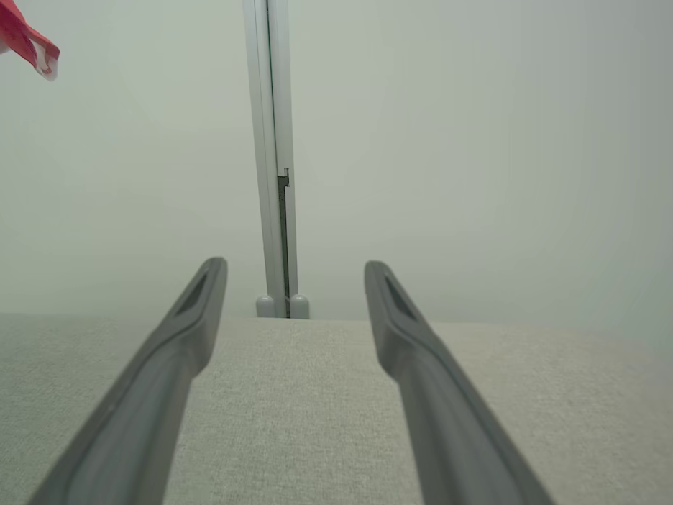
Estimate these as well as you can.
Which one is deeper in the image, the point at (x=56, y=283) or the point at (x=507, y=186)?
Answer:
point at (x=56, y=283)
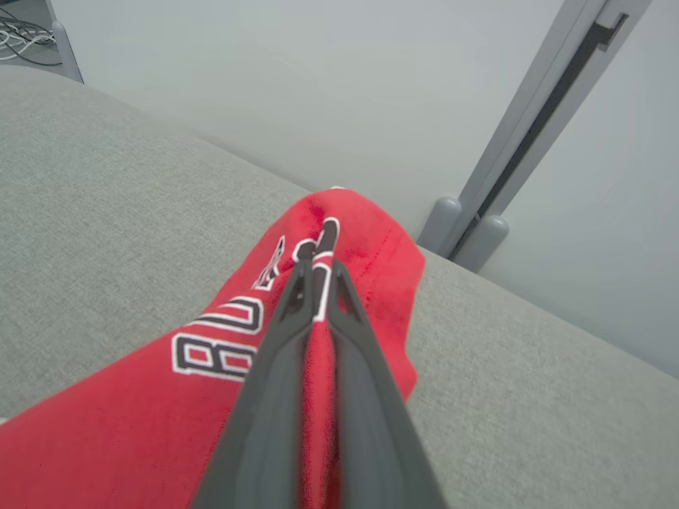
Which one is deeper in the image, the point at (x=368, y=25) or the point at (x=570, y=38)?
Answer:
point at (x=368, y=25)
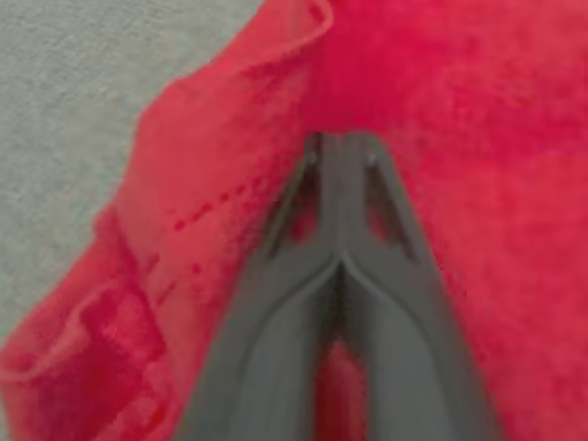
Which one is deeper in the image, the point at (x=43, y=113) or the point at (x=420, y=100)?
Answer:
point at (x=43, y=113)
